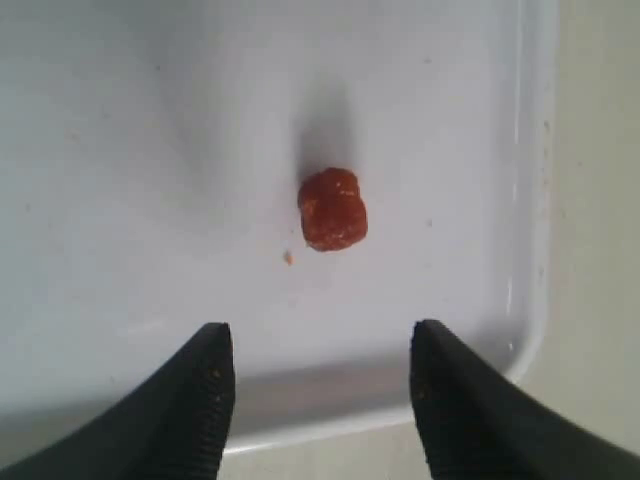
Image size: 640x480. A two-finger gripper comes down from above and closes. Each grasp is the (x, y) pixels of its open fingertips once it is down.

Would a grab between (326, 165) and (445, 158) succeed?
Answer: No

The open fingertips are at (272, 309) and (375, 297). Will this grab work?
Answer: No

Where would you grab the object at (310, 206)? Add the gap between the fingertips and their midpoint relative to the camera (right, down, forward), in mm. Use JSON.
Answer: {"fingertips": [[260, 214], [386, 201]], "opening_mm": 41, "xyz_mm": [2, -4, 153]}

